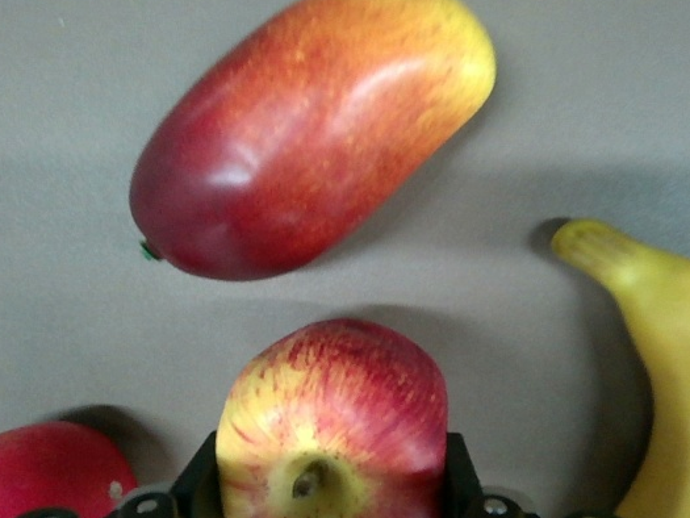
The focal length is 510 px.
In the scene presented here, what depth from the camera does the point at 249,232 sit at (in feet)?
0.480

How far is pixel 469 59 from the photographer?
0.466 feet

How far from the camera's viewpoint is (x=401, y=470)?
0.396 feet

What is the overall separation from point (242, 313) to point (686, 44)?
18.7 cm

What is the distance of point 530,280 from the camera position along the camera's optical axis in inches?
7.34

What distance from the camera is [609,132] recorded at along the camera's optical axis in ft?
0.583

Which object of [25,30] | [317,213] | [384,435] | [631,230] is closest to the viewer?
[384,435]

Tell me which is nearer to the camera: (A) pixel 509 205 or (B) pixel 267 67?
(B) pixel 267 67

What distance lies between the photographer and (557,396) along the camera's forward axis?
0.621ft

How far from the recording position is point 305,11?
14.0cm

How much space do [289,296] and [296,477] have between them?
0.084m

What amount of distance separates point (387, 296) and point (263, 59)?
0.095 metres

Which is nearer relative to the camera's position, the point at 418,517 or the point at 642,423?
the point at 418,517

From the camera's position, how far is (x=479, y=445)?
0.639 ft

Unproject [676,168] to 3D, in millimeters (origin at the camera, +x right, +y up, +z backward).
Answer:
(117, 32, -176)

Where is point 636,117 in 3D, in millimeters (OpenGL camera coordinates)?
(103, 50, -176)

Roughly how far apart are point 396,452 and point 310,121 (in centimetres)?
8.7

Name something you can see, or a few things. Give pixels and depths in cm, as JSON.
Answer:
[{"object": "apple", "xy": [333, 452], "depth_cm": 12.1}]
